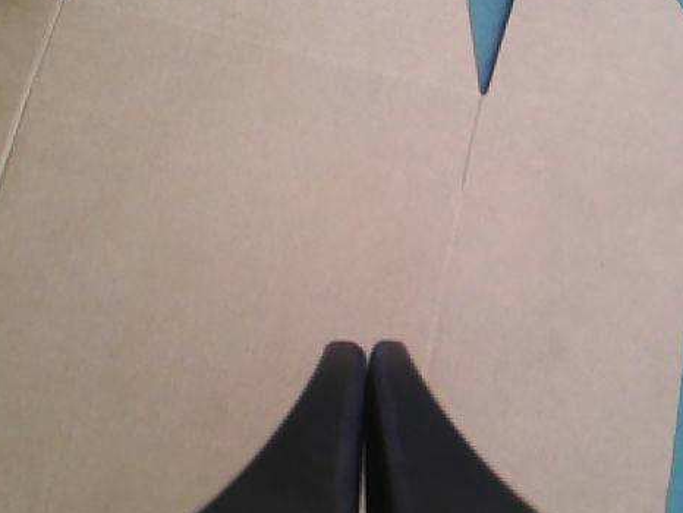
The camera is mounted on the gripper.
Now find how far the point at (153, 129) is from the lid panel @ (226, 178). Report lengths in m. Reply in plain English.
The estimated distance from the point at (153, 129) to the lid panel @ (226, 178) is 0.037m.

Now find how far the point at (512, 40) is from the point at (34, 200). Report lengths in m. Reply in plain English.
The estimated distance from the point at (512, 40) to the point at (34, 200) is 0.213m.

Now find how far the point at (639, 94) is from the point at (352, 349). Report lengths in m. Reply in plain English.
The estimated distance from the point at (639, 94) to the point at (352, 349) is 0.250m.

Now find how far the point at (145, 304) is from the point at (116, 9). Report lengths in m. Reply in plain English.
The estimated distance from the point at (145, 304) to the point at (116, 9) is 0.128m.

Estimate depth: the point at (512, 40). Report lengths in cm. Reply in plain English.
In this image, the depth of the point at (512, 40) is roughly 31.5cm.

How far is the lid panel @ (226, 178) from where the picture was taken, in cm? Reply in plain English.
Measured from the camera, the lid panel @ (226, 178) is 29.9cm away.

